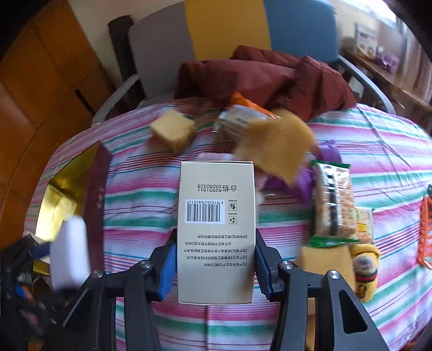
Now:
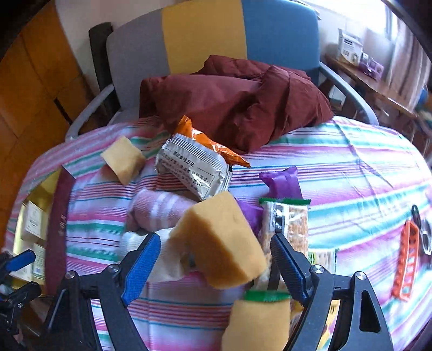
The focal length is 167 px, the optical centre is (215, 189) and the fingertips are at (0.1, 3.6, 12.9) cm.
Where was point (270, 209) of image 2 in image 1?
[321, 168]
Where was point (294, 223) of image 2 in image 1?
[342, 180]
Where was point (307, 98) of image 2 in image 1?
[337, 85]
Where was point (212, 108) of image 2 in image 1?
[260, 88]
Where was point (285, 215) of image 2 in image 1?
[334, 173]
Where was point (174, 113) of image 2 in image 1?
[223, 91]
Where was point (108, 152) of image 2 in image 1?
[159, 124]
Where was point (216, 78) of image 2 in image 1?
[257, 63]
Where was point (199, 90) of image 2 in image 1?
[245, 72]
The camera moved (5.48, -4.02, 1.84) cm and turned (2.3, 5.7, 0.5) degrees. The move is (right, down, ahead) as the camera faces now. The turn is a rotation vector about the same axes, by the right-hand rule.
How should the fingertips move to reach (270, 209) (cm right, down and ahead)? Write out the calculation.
Match in image 1: (321, 168)
Lens distortion: too large to triangulate
Estimated depth ≈ 16.9 cm
Right of the camera ≈ 5.9 cm
Down from the camera ≈ 2.1 cm
Offset = (right, down, depth) − fingertips = (5.9, 2.1, 16.9) − (0.1, 3.6, 12.9) = (5.8, -1.5, 4.0) cm
Would closing now pinch that exact spot? no
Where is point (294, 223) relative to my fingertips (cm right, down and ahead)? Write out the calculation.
Match in image 1: (342, 180)
Lens distortion: too large to triangulate
Estimated depth ≈ 15.5 cm
Right of the camera ≈ 8.2 cm
Down from the camera ≈ 3.6 cm
Offset = (right, down, depth) − fingertips = (8.2, 3.6, 15.5) − (0.1, 3.6, 12.9) = (8.1, 0.0, 2.6) cm
Would closing now pinch that exact spot? no
